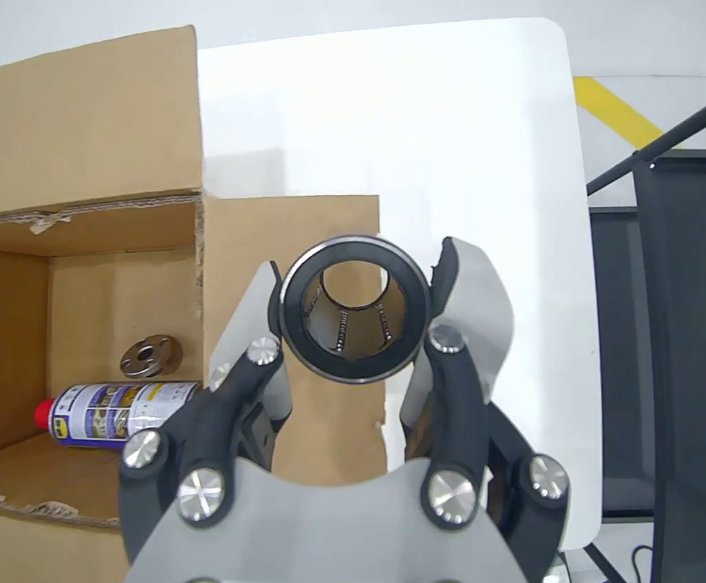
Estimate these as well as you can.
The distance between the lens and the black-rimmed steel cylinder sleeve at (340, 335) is twelve centimetres.
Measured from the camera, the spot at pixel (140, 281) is thirty-nine centimetres away.
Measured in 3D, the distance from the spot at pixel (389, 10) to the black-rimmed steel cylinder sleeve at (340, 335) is one hundred thirty-seven centimetres.
